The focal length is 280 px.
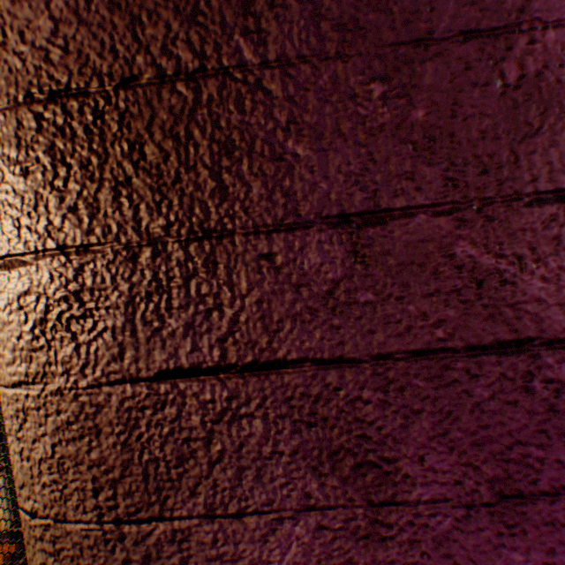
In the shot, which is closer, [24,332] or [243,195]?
[243,195]

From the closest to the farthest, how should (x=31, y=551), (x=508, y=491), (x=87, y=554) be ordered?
(x=508, y=491), (x=87, y=554), (x=31, y=551)

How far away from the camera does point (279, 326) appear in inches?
30.1

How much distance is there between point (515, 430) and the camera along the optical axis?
29.7 inches

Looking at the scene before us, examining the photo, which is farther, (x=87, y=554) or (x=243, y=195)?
(x=87, y=554)

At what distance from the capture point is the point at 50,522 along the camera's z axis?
0.86m

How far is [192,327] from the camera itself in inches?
30.5

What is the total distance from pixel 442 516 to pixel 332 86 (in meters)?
1.19

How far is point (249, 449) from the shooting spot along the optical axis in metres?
0.79

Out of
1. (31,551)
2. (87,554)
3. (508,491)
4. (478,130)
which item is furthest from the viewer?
(31,551)

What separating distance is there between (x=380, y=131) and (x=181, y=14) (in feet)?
1.95

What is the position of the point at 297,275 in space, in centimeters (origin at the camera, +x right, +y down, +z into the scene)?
(4, -2, 75)

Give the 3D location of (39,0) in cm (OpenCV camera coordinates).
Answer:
(-64, -74, 74)

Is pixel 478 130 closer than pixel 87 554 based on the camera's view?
Yes

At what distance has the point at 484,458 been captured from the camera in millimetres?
763

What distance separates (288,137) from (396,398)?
29.6 inches

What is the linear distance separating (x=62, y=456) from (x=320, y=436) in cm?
76

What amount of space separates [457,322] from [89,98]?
1.14m

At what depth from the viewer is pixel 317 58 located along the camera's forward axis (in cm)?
72

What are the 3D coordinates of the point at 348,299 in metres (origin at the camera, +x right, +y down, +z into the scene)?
(0.18, 0.05, 0.75)

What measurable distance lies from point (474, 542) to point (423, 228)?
0.87 m

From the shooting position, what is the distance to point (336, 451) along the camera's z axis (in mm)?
779

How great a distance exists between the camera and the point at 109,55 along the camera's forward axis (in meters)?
0.74
